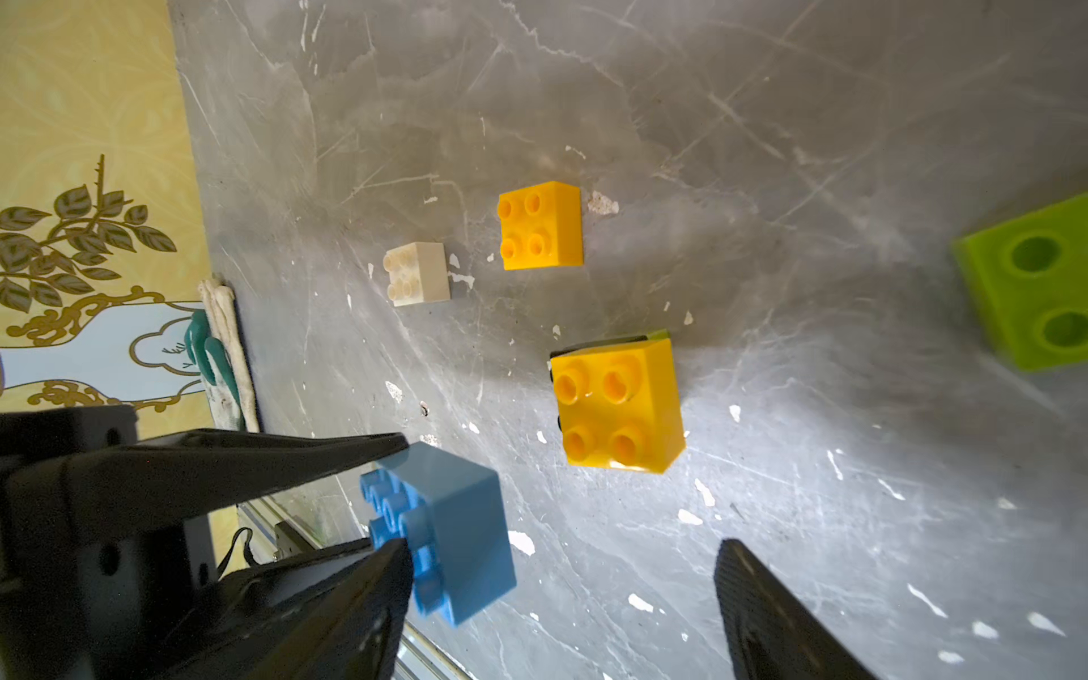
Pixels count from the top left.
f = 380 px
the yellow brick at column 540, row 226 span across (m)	0.036
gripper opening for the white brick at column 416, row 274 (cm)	3.6
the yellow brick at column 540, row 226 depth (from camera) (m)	0.162
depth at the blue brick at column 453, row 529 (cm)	9.5
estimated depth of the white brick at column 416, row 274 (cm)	21.9
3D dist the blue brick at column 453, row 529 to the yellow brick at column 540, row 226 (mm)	113
